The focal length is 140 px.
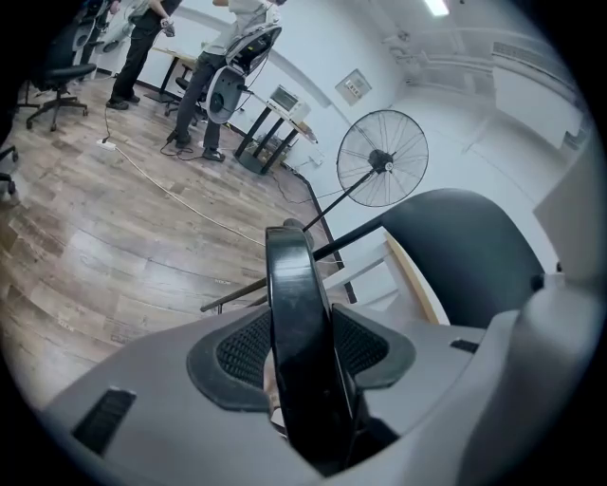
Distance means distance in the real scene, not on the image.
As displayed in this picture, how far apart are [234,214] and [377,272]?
1462mm

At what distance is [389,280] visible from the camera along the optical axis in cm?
126.5

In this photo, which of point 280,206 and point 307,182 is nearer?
point 280,206

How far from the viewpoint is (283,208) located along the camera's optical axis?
164.7cm

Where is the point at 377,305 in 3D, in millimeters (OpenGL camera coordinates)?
(753, -664, -1252)

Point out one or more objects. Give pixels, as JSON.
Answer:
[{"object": "curved panel", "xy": [469, 256]}]

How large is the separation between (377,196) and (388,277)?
79.6 cm

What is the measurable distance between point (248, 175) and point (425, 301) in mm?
1832

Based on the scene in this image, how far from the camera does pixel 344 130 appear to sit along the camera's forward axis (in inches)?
91.01

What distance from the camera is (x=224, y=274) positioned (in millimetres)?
732

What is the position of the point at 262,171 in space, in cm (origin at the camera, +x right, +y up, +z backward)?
(-53.1, 91.7, -180.8)

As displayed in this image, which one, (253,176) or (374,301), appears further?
(253,176)

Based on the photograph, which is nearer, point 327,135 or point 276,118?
point 276,118

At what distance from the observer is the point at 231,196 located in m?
1.142

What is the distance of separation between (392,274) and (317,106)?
2.883m

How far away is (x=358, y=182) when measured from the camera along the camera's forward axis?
109.4 centimetres

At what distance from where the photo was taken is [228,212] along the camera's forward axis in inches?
39.97

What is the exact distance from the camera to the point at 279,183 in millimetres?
2014
